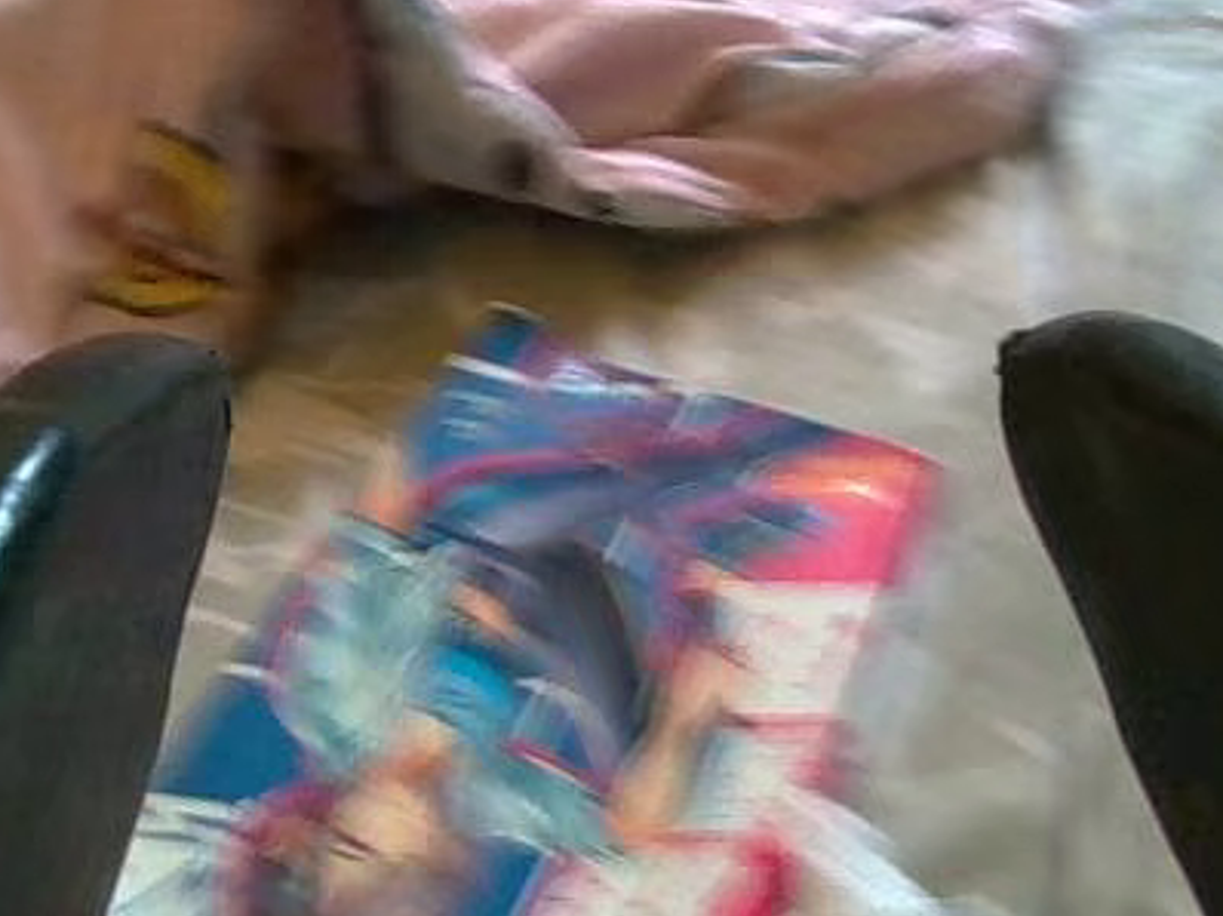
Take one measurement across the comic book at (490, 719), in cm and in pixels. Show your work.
True size: about 13.7 cm
Edge pixels: (253, 635), (775, 820)
Apparent size = sqrt((775 - 253)^2 + (820 - 635)^2) = 554 px
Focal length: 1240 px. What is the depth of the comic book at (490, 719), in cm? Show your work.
Distance = focal length * true size / apparent size = 1240 * 13.7 / 554 = 30.7 cm
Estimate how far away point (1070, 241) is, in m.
0.440
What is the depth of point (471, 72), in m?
0.382
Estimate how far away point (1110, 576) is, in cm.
8.8
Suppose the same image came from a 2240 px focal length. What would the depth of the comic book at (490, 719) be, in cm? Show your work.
Distance = focal length * true size / apparent size = 2240 * 13.7 / 554 = 55.4 cm
